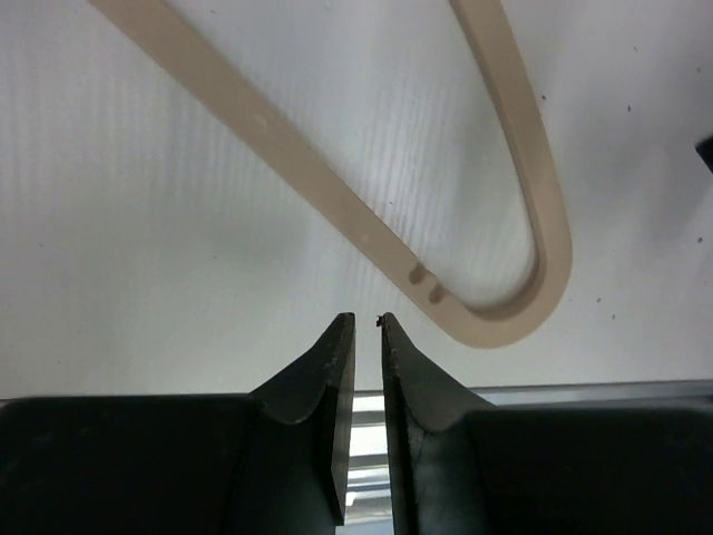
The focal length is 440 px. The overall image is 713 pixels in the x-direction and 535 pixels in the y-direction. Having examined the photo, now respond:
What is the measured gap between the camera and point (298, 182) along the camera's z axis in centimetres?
17.3

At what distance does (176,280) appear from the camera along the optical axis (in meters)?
0.175

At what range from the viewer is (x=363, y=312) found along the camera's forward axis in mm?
205

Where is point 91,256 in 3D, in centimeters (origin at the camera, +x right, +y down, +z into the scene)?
(-10.2, -0.4, 16.3)

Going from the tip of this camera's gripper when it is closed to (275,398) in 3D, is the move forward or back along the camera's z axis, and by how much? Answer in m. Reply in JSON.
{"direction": "back", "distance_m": 0.070}

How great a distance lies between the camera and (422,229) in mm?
198

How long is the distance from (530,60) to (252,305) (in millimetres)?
158

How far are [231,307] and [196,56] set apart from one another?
0.097 meters

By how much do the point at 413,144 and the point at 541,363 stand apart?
15.3cm

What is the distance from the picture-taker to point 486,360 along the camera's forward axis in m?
0.239

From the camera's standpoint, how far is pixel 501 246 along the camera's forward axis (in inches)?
8.40

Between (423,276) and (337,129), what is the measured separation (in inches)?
3.10

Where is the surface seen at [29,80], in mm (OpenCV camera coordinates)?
(-106, -60, 138)

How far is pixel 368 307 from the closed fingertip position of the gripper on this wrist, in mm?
55

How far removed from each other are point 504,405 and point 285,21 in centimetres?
22.6

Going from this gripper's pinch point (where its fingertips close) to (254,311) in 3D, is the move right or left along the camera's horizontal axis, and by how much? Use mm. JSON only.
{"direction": "left", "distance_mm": 48}

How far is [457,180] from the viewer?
193 mm

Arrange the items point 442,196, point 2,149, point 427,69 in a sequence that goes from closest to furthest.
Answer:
point 2,149 < point 427,69 < point 442,196

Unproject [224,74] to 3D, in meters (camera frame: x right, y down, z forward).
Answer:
(-0.048, -0.068, 0.152)

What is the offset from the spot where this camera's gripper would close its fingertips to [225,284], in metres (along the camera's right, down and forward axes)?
(-0.058, -0.012, 0.032)

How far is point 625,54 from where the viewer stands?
0.635ft

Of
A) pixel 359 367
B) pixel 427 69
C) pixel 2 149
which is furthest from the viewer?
pixel 359 367

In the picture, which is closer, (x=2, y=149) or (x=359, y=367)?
(x=2, y=149)

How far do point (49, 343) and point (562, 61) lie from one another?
24.2 cm

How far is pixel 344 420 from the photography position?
105 millimetres

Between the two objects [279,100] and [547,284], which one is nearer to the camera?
[279,100]
